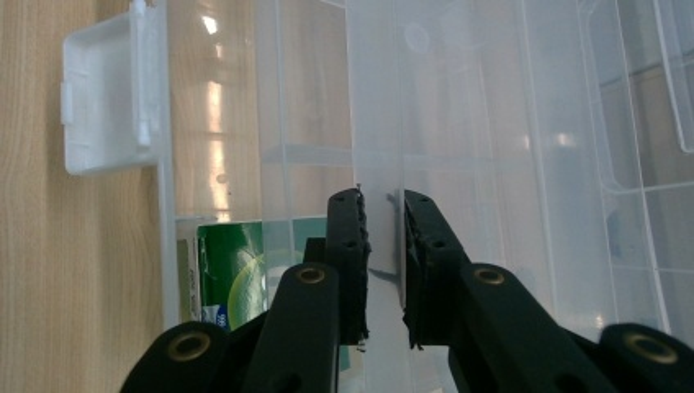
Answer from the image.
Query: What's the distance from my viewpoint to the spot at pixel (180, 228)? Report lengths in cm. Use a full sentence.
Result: The distance from the camera to the spot at pixel (180, 228) comes out to 16.0 centimetres.
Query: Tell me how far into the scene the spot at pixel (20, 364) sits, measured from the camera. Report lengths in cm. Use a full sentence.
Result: In camera coordinates, the spot at pixel (20, 364) has a depth of 18.1 centimetres.
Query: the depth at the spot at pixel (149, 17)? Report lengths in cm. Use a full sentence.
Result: From the lens, the spot at pixel (149, 17) is about 14.5 centimetres away.
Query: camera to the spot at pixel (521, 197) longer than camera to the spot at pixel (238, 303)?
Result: yes
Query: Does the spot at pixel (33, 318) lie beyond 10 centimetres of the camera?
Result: yes
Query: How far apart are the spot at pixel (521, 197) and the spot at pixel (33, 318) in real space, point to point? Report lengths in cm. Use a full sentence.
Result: As the crow flies, the spot at pixel (521, 197) to the spot at pixel (33, 318) is 28.2 centimetres.
